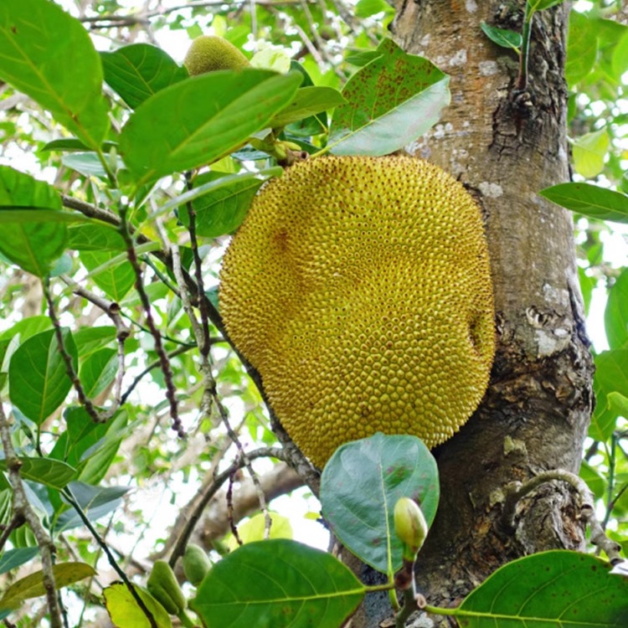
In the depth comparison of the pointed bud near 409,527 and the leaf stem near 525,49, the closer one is the pointed bud.
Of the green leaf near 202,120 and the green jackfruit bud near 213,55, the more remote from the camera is the green jackfruit bud.
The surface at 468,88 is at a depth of 1.6 m.
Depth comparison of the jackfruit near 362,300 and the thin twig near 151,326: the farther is the jackfruit.
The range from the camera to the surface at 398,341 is 1.2 m.
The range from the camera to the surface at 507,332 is 1.4 m.
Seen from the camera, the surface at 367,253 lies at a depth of 1.3 m.
